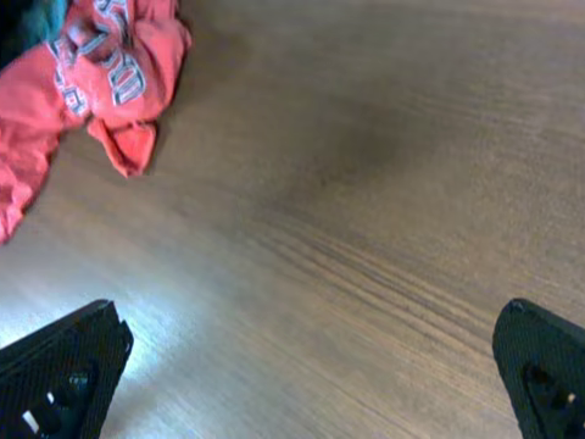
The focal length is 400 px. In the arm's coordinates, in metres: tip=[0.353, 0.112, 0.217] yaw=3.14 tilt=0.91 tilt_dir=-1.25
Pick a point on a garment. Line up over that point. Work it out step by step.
Garment: at (100, 77)
Spot straight below the gripper: (427, 384)
Gap right in the image ≈ -0.269 m
Gap up in the image ≈ 0.280 m
Image right, in the arm's axes = (cos(yaw), sin(yaw)) = (cos(3.14), sin(3.14)) = (-1.000, 0.002)
Image up, in the arm's axes = (-sin(yaw), cos(yaw)) = (-0.002, -1.000)
Move = gap right · image right + gap up · image up = -0.269 · (-1.000, 0.002) + 0.280 · (-0.002, -1.000) = (0.268, -0.281) m
Goal = tip + move = (0.353, 0.112) + (0.268, -0.281) = (0.621, -0.169) m
Length of the move = √(0.268² + (-0.281)²) = 0.388 m
Lined up to begin with (within 0.02 m)? 0.388 ≥ 0.02, so no
